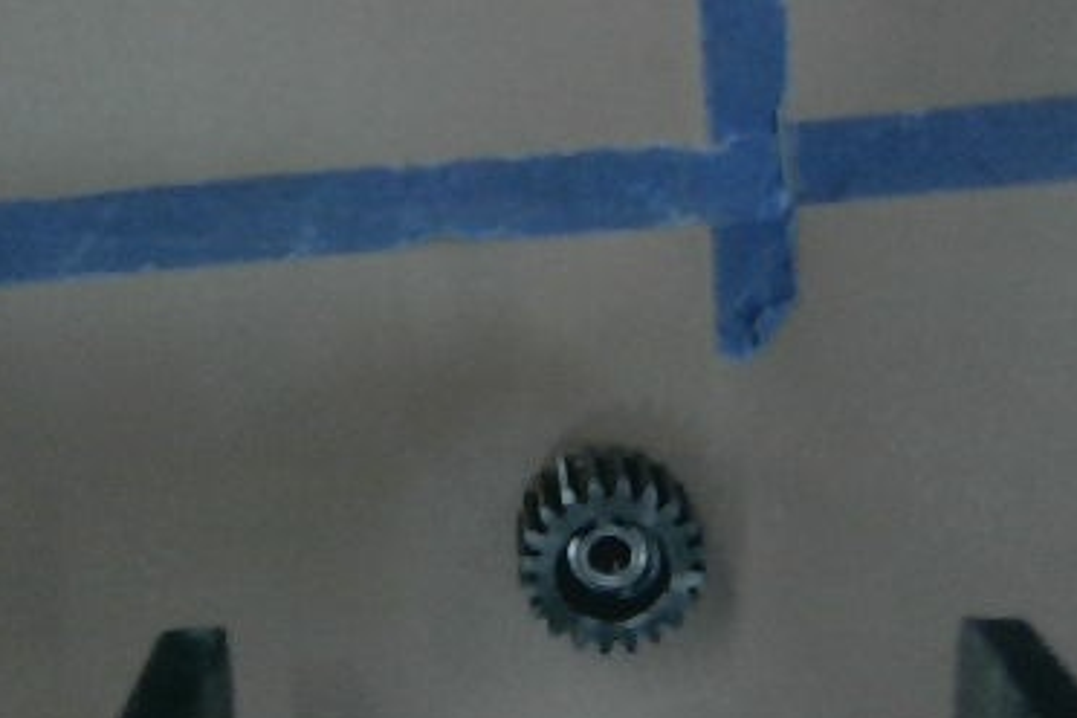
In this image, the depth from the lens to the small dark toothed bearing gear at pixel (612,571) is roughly 16.1 cm.
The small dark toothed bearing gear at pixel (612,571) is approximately 2.2 cm in width.
